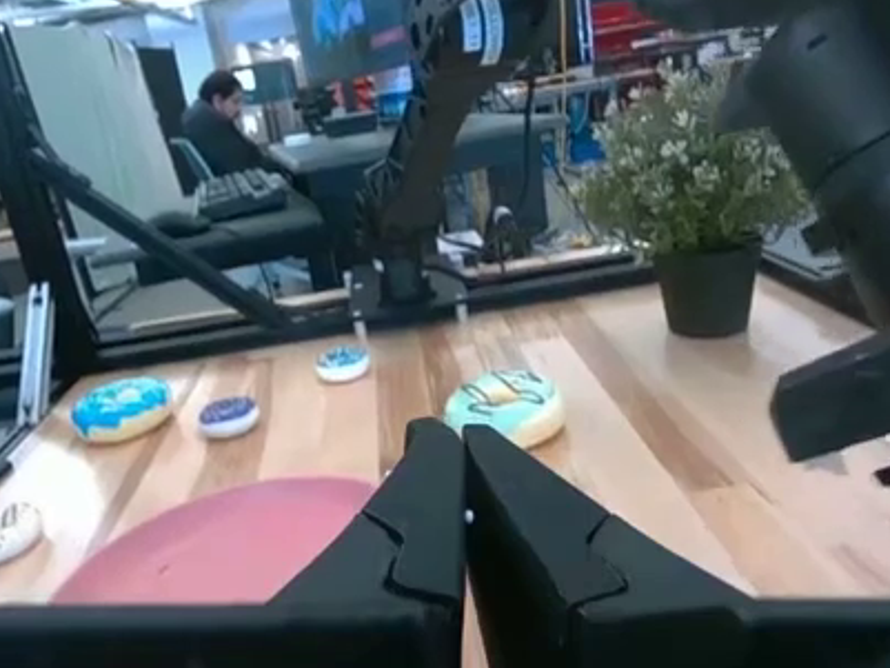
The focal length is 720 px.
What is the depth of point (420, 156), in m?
0.64
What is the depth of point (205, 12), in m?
4.11
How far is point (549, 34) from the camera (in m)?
0.50
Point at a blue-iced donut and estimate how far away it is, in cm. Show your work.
Position in the image: (125, 409)
Opposite edges: (74, 422), (169, 398)
Apparent span = √((169 − 74)² + (422 − 398)²) = 98 px
True span ≈ 7.9 cm
Distance = focal length × true span ÷ apparent span = 720 × 7.9 ÷ 98 = 58.0 cm
